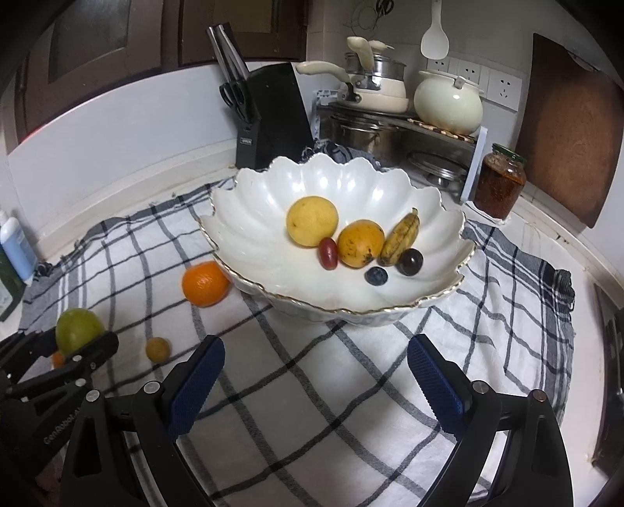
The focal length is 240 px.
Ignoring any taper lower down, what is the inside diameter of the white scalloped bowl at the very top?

11 inches

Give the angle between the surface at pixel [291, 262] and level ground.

1°

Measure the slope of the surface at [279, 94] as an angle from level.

90°

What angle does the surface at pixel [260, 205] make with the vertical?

40°

